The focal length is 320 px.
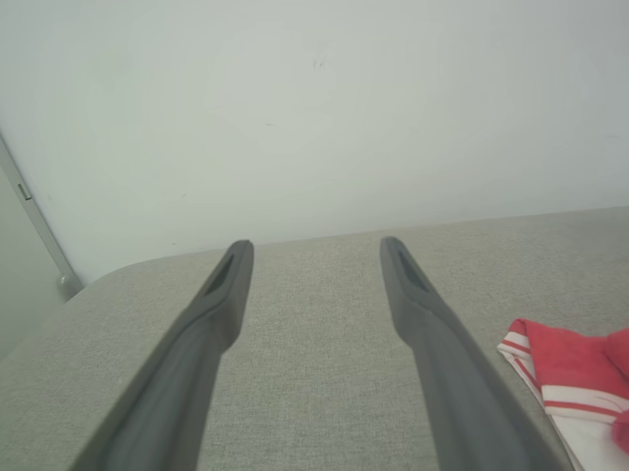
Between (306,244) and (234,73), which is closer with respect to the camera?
(306,244)

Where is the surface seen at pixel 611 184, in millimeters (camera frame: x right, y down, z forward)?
(618, -106, 611)

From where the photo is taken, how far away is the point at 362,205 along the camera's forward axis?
2.222 ft

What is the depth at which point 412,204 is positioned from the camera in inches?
26.27

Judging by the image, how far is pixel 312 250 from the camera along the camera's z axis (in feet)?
1.559

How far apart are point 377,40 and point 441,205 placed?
13.55 inches

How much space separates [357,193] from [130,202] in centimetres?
50.1

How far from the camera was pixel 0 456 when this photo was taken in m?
0.252

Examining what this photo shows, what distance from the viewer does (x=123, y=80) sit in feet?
2.010

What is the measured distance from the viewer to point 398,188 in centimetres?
65.5

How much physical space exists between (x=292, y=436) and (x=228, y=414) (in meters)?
0.055

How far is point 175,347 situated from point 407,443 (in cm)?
20.2

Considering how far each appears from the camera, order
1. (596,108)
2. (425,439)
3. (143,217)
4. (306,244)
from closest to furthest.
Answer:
(425,439)
(306,244)
(596,108)
(143,217)

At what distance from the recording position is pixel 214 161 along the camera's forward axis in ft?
2.189

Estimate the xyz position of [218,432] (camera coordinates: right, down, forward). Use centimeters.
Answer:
(-7.0, 14.4, 23.9)

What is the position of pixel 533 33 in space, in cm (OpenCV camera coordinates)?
(38.3, -35.6, 51.4)

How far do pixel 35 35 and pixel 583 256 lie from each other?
0.958m

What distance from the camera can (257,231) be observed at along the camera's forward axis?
72.7 centimetres

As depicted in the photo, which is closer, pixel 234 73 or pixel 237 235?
pixel 234 73

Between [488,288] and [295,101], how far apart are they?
470 mm

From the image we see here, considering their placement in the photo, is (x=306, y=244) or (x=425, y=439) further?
(x=306, y=244)

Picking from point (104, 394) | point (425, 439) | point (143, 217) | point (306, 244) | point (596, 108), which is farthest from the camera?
point (143, 217)

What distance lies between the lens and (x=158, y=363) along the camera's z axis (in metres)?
0.067
